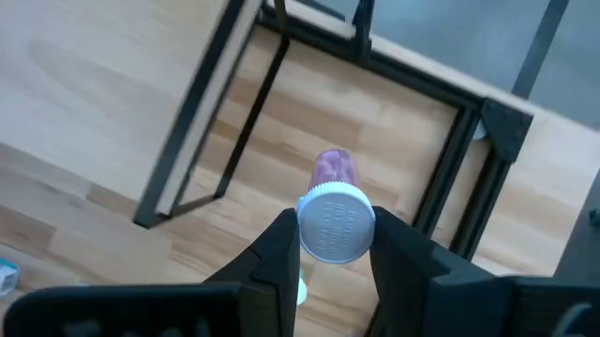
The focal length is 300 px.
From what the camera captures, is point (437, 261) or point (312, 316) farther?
point (312, 316)

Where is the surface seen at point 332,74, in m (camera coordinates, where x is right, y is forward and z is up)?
(0.031, 0.368, 0.116)

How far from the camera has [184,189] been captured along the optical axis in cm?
21.8

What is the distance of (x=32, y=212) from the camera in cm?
36.5

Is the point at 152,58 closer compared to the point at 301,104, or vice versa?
the point at 152,58

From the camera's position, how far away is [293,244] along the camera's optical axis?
3.18 inches

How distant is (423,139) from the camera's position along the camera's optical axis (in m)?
0.37

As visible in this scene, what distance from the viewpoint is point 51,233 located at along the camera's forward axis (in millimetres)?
366

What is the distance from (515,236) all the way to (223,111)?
1.298 ft

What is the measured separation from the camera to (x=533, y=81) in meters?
0.97

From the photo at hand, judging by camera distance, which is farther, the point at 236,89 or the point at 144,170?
the point at 236,89

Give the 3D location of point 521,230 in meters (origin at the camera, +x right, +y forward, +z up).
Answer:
(0.272, 0.381, -0.077)

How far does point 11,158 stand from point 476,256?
1.915 ft

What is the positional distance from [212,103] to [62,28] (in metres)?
0.12

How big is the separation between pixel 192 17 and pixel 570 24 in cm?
124.2

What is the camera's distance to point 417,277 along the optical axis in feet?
0.21

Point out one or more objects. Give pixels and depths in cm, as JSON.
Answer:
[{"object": "small pink bottle", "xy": [334, 211], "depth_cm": 9.6}]

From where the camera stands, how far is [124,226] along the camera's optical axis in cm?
37.0
